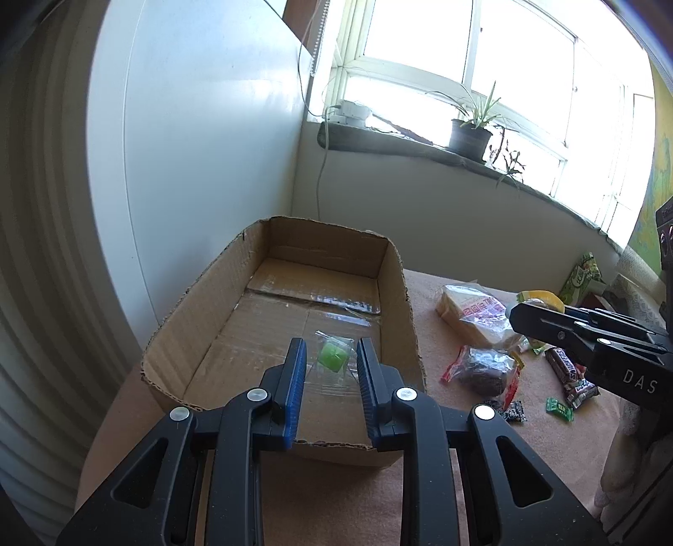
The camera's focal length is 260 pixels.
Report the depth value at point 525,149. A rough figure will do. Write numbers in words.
One hundred fifteen centimetres.
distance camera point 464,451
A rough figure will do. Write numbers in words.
Six centimetres.
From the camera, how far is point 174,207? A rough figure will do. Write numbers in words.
Twenty-one centimetres.
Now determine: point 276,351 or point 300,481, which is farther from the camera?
Point 276,351.
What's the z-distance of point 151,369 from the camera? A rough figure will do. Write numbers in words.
Twelve centimetres.
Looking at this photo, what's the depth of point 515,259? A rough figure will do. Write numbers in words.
Seventy-six centimetres.
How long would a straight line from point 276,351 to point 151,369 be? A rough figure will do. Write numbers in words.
Eleven centimetres.
